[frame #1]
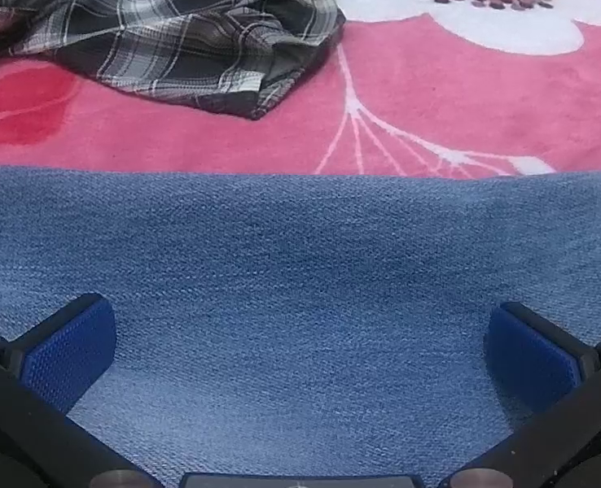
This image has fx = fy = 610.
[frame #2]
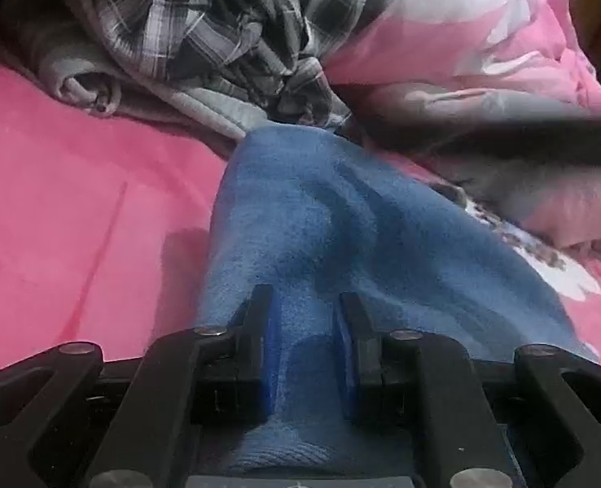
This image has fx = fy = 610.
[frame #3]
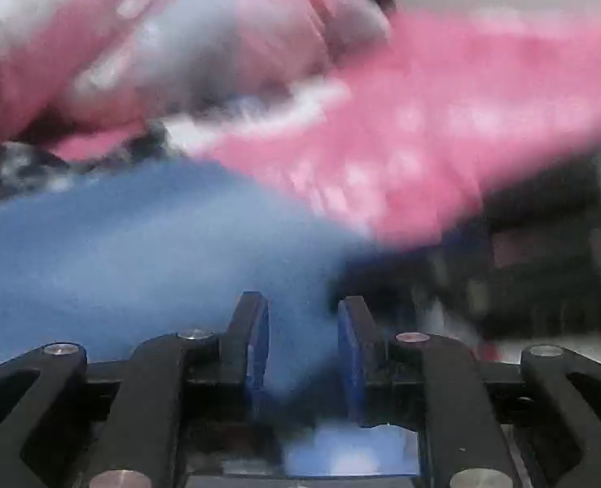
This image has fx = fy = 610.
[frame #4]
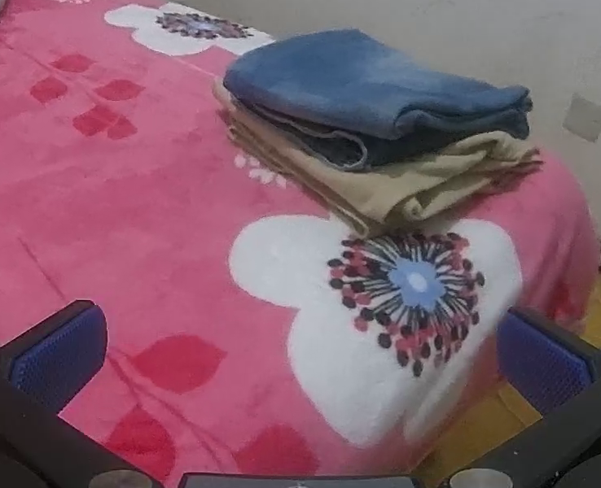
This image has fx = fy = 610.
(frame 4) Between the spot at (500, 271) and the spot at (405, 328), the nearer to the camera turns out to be the spot at (405, 328).
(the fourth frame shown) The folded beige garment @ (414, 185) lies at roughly 0.43 m from the camera.
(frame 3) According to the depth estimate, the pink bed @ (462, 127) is 0.46 m from the camera.
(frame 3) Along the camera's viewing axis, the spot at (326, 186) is 0.41 m out.
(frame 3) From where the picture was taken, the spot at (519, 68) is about 0.64 m away.
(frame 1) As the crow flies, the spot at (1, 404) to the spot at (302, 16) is 0.29 m.
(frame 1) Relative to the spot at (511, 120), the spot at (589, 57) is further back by 0.06 m.
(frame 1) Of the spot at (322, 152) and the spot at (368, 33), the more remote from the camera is the spot at (368, 33).
